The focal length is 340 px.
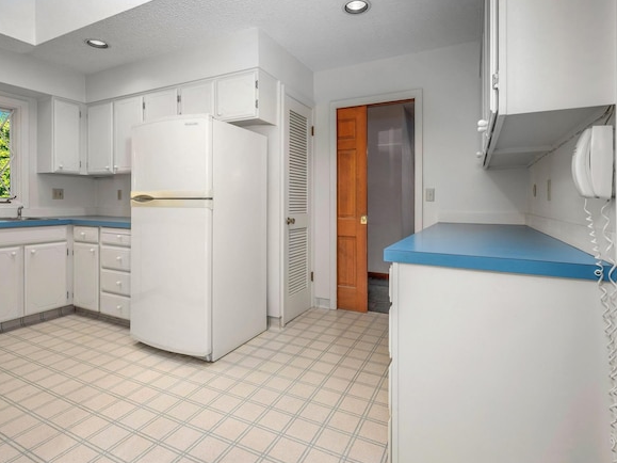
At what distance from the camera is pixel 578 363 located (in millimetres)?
926

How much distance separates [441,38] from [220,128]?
1.92m

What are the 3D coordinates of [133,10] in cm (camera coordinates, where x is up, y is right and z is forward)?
(152, -121, 236)

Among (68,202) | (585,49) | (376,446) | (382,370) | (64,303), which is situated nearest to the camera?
(585,49)

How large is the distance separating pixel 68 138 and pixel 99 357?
7.84 feet

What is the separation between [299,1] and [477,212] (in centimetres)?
205

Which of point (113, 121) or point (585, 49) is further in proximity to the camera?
point (113, 121)

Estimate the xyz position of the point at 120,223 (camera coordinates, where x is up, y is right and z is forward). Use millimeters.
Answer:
(64, -1516, 2758)

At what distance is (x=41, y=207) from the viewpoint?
3.49m

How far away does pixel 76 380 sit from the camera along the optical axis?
198 cm

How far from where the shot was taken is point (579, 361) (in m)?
0.93

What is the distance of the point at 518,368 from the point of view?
99cm

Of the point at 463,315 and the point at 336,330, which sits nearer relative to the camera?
the point at 463,315

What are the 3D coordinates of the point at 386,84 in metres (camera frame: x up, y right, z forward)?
(1.33, 0.70, 3.14)

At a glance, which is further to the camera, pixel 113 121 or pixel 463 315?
pixel 113 121

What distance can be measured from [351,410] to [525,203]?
2049 millimetres

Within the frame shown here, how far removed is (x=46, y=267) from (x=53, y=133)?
134 centimetres

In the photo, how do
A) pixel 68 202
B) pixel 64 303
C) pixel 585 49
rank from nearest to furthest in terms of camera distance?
1. pixel 585 49
2. pixel 64 303
3. pixel 68 202

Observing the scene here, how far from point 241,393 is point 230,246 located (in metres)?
0.94

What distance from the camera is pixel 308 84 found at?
334 cm

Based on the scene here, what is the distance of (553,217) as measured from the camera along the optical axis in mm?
1704

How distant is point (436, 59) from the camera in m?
2.95

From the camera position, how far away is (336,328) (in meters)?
2.91
